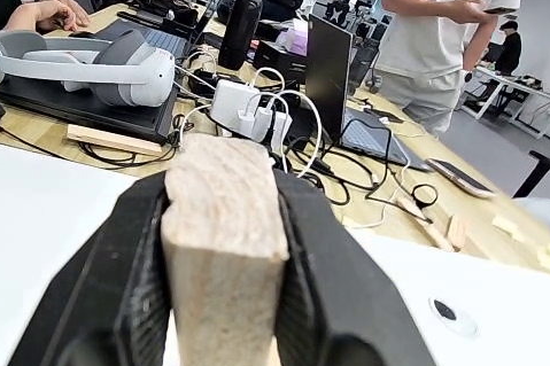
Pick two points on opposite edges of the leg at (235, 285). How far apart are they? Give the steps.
Real size ≈ 2.1 cm
Edges: (170, 285), (280, 285)
Size in the image = 280 - 170 = 110 px
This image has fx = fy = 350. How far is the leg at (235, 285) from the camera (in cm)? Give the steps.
Distance = focal length · real size / size in the image = 350 · 2.1 / 110 = 6.7 cm
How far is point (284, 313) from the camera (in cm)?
6.4
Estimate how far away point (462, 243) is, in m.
0.574
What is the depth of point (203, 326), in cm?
7.2
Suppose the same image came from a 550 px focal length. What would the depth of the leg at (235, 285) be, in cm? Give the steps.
Distance = focal length · real size / size in the image = 550 · 2.1 / 110 = 10.5 cm
